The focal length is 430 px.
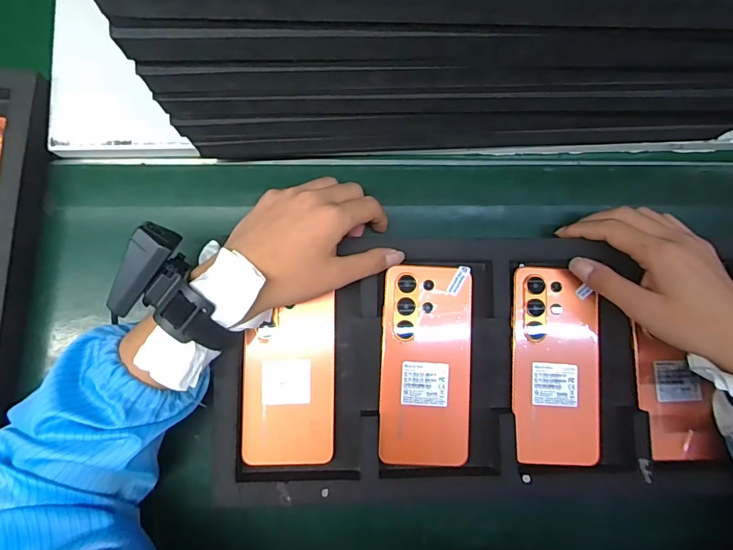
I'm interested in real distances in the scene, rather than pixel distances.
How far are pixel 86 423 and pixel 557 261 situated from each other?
1.260 ft

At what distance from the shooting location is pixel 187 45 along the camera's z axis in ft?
0.822

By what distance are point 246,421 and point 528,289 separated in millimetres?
271

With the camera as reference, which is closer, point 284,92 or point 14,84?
point 284,92

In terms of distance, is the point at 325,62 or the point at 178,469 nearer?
the point at 325,62

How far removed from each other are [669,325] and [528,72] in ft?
0.727

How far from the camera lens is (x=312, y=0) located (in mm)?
224

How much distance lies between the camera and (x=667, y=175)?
0.419 metres

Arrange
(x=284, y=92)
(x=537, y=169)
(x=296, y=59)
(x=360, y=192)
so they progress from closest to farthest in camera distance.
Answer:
(x=296, y=59)
(x=284, y=92)
(x=360, y=192)
(x=537, y=169)

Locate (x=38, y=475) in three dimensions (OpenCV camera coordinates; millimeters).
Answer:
(-221, 135, 293)

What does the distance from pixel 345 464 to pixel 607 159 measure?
381mm

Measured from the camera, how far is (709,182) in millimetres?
425

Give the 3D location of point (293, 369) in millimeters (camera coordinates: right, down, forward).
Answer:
(-63, 81, 374)

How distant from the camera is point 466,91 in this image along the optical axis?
308 mm

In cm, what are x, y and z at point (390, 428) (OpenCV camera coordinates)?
(2.1, 13.1, 37.2)

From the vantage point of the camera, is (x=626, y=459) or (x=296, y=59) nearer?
(x=296, y=59)

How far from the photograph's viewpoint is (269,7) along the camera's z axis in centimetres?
22.8

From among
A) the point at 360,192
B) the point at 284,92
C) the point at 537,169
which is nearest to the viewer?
the point at 284,92

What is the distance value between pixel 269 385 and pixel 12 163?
0.953 ft

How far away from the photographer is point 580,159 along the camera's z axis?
1.413 ft

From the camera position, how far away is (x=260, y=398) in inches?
14.60

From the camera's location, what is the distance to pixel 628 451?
37.3cm

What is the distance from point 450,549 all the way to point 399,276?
25.4 centimetres
